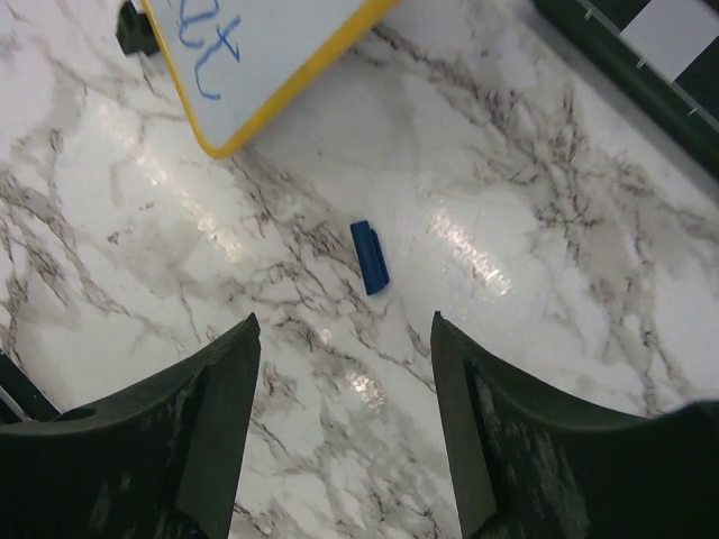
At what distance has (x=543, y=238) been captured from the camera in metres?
0.25

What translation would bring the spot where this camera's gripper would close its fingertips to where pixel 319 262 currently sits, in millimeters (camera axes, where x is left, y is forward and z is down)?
(19, 111, -25)

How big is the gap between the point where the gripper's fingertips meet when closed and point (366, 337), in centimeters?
11.5

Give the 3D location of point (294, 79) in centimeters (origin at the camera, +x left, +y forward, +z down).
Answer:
(2.6, 16.9, -7.4)

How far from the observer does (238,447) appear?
0.12 meters

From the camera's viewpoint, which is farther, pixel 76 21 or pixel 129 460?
pixel 76 21

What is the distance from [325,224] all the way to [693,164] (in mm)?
207

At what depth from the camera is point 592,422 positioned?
6.4cm

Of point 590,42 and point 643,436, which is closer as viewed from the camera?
point 643,436

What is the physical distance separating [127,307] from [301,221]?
0.12 metres

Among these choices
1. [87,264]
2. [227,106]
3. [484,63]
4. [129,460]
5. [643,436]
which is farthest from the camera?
[87,264]

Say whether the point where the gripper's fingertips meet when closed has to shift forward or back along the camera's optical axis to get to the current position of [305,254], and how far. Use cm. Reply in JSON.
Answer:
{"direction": "forward", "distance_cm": 11.1}

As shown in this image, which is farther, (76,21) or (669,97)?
(76,21)

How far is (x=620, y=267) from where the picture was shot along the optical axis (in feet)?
0.81

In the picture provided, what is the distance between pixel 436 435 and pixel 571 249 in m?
0.13

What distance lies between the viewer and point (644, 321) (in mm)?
250

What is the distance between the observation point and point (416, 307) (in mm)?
259

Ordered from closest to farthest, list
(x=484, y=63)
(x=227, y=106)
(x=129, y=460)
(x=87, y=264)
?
(x=129, y=460), (x=227, y=106), (x=484, y=63), (x=87, y=264)

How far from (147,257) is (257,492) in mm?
162

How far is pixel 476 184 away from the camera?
24.9 centimetres

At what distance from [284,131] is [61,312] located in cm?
18.2

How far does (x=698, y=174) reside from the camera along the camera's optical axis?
0.786 feet

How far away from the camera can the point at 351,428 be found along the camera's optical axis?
269 mm

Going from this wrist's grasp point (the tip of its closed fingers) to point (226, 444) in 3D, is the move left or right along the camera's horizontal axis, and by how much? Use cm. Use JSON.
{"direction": "left", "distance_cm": 2.8}

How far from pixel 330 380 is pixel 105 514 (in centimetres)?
20.8

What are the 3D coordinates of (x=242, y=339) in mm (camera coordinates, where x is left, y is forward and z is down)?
(34, 124, 19)

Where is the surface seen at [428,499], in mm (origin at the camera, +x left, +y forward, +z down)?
(-41, 270, 140)
